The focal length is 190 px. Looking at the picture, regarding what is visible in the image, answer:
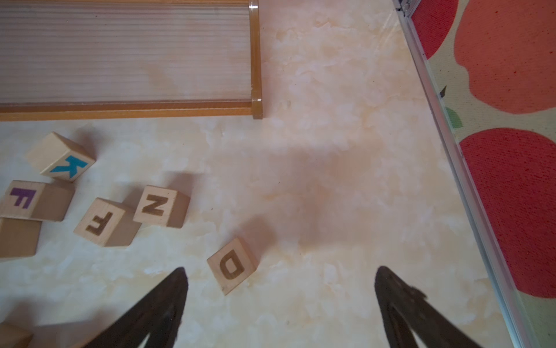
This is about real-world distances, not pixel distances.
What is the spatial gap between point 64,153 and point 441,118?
0.460 meters

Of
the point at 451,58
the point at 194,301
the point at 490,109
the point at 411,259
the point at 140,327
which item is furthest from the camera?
the point at 451,58

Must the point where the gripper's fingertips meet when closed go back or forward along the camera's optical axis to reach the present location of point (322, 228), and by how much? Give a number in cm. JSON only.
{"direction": "forward", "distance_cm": 10.4}

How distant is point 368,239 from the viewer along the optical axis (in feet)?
0.652

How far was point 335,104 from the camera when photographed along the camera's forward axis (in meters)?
0.251

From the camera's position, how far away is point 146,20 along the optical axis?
27.6 centimetres

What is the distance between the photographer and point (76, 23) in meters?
0.267

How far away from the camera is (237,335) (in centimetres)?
16.6

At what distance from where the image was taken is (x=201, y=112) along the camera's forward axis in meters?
0.225

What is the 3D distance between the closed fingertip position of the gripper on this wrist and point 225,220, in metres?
0.115

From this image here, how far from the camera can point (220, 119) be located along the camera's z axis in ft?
0.768

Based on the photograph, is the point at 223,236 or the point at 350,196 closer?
the point at 223,236

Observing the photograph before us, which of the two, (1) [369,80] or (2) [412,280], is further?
(1) [369,80]

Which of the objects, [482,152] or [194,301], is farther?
[482,152]

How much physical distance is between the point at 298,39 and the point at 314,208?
0.229 meters

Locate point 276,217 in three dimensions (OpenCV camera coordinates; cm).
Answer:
(-0.1, 4.6, 20.0)

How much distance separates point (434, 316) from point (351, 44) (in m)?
0.318

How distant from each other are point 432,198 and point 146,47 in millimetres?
398

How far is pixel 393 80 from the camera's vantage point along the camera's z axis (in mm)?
271

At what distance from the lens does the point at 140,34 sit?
26.8 cm

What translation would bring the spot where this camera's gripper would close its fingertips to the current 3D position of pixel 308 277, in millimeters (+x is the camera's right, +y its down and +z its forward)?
(28, 45, 89)

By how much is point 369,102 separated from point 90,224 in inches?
12.45

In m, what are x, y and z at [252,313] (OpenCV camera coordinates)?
(-0.023, 0.119, 0.172)

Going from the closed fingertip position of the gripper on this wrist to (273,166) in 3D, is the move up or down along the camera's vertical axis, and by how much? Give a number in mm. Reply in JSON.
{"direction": "up", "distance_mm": 53}

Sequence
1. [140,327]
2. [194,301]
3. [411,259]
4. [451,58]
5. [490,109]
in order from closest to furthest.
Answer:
1. [140,327]
2. [194,301]
3. [411,259]
4. [490,109]
5. [451,58]

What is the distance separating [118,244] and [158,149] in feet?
0.313

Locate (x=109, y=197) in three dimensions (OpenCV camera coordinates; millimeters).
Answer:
(-171, 27, 197)
